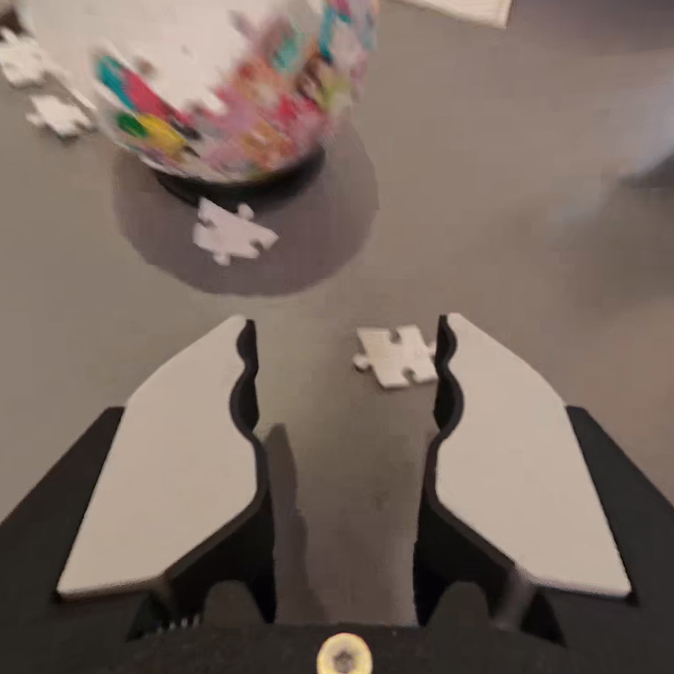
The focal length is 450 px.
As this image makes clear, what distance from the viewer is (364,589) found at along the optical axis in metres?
0.164

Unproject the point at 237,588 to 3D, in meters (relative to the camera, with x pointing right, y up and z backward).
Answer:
(-0.013, -0.033, -0.059)

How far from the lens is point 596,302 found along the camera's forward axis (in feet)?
0.717

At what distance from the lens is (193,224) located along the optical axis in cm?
22.6

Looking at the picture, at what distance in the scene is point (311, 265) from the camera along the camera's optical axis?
21.9 centimetres

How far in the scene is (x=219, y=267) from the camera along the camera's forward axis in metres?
0.217

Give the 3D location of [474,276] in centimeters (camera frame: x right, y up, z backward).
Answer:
(6.9, 3.0, -22.1)

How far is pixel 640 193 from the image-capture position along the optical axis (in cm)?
24.8

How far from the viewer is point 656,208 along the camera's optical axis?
9.62 inches

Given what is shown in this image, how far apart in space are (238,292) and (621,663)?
189mm

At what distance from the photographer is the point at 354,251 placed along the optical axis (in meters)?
0.224

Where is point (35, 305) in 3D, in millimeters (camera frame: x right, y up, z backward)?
(-133, 13, -204)

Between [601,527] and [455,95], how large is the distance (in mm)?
272

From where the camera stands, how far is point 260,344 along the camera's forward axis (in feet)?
0.661

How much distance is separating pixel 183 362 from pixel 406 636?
2.98 inches

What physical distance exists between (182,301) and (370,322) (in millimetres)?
87
